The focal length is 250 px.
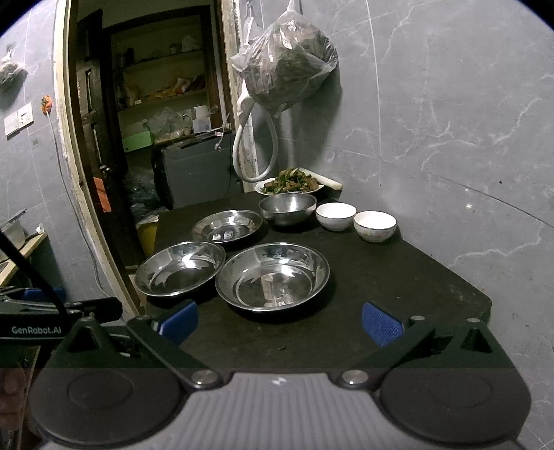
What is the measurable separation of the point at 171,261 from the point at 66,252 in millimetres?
827

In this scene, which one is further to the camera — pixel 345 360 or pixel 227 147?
pixel 227 147

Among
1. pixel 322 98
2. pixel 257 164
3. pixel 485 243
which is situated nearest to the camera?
pixel 485 243

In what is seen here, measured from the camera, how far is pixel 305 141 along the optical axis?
2.533 ft

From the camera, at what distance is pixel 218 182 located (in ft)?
4.476

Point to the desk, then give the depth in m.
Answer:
[398, 277], 0.373 m

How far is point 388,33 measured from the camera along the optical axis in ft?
1.080

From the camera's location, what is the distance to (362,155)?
1.771ft

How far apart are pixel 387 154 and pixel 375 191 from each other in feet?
0.313

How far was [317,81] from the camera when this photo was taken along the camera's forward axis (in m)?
0.537

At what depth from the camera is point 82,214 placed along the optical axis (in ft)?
2.724

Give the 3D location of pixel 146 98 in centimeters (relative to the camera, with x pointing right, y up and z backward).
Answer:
(-112.8, 117.8, -171.8)

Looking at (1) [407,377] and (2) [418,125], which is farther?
(2) [418,125]

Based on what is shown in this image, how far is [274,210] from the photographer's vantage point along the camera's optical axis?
1.947 feet

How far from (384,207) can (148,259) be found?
48.6 centimetres

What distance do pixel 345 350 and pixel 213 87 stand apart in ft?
7.246

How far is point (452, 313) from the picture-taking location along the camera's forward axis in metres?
0.285

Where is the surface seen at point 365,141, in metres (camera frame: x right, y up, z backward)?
(0.184, 0.212, -0.512)
